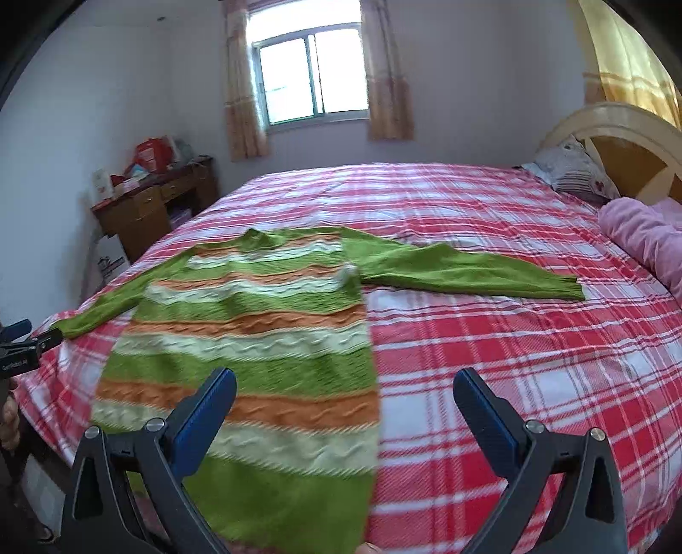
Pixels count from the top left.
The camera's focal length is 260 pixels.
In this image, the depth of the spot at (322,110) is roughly 187.3 centimeters.
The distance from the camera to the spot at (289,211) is 71.1 centimeters.
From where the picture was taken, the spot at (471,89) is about 148.3 centimeters away.
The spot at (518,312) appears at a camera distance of 28.4 centimeters.
